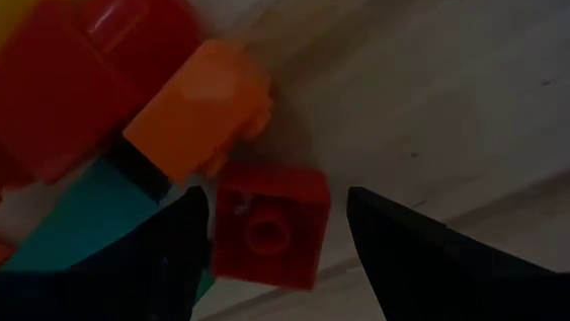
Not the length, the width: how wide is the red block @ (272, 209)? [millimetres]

32mm.

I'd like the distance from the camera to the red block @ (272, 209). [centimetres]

9.4cm.

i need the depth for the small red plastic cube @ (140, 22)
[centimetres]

7.6cm.

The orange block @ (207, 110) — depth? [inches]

3.0in.

